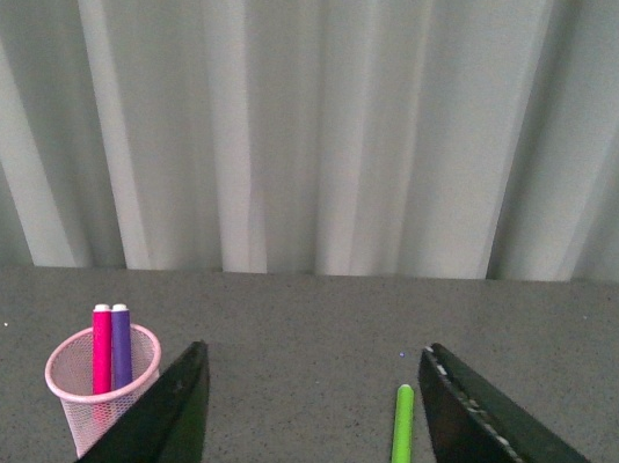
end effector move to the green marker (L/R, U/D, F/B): right 11.6 cm; down 27.0 cm; forward 22.2 cm
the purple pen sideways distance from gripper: left 13.3 cm
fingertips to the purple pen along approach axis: 23.2 cm
